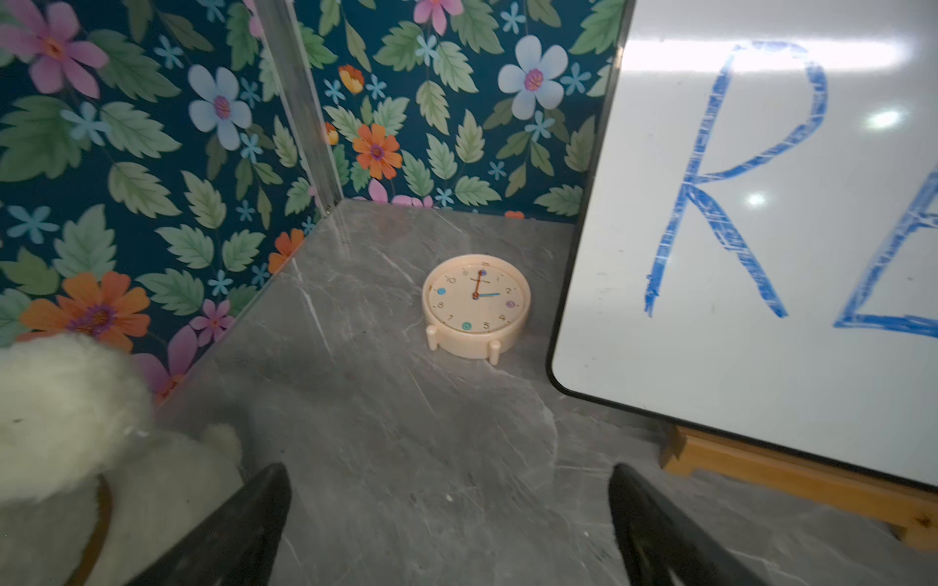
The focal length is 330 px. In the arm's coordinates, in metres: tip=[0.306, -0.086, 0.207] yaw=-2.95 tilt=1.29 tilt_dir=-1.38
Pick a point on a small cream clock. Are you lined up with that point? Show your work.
Small cream clock: pixel (476, 304)
Spot straight below the gripper: below the image
Gap right in the image ≈ 0.024 m
Gap up in the image ≈ 0.225 m
Image right, in the arm's axes = (cos(yaw), sin(yaw)) = (cos(-2.95), sin(-2.95)) = (-0.982, -0.190)
Image up, in the arm's axes = (-sin(yaw), cos(yaw)) = (0.190, -0.982)
Move = gap right × image right + gap up × image up = 0.024 × (-0.982, -0.190) + 0.225 × (0.190, -0.982) = (0.019, -0.226) m
Goal = tip + move = (0.306, -0.086) + (0.019, -0.226) = (0.325, -0.312) m
Distance to move = √(0.019² + (-0.226)²) = 0.227 m
Lined up (within 0.02 m)? 0.227 ≥ 0.02, so no
